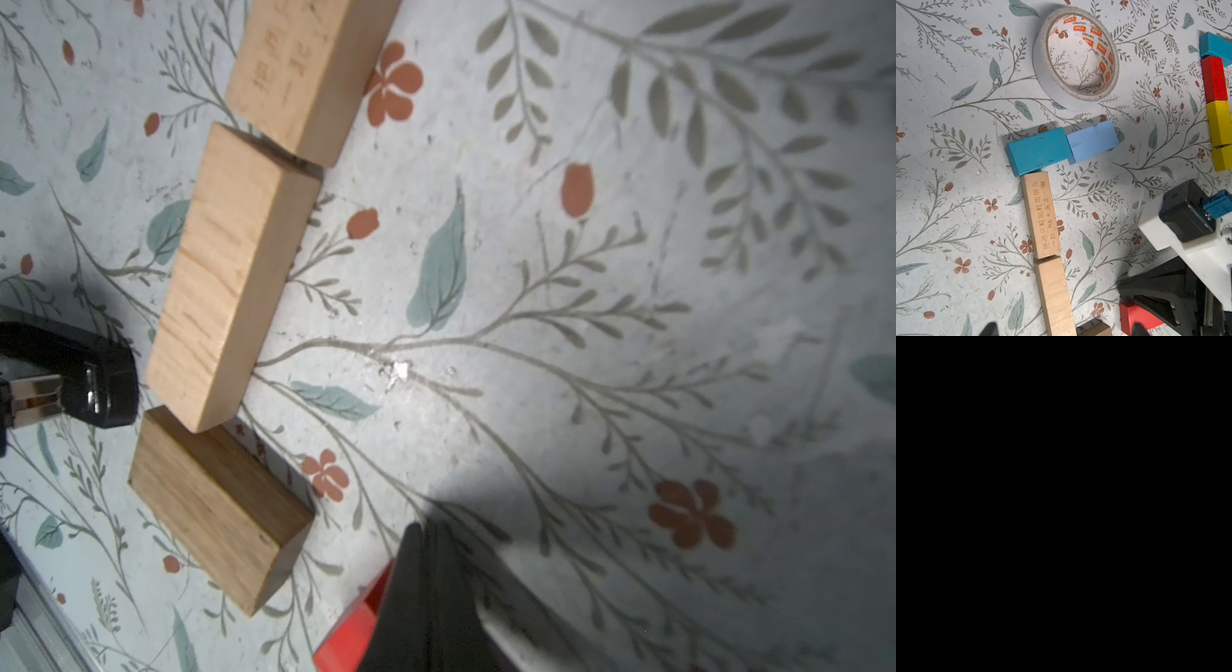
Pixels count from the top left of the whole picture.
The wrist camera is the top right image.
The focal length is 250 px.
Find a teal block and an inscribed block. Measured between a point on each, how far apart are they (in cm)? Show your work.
Teal block: pixel (1039, 154), depth ≈ 23.5 cm
Inscribed block: pixel (1041, 215), depth ≈ 23.3 cm
Difference across the image ≈ 5.4 cm
Depth difference = 23.5 − 23.3 = 0.2 cm
Straight-line distance = √(difference across the image² + depth difference²) = √(5.4² + 0.2²) = 5.4 cm
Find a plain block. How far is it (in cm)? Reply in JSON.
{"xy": [1054, 303], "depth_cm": 23.2}
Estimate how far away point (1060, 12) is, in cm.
24.1
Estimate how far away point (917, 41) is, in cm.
20.9
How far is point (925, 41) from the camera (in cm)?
21.1
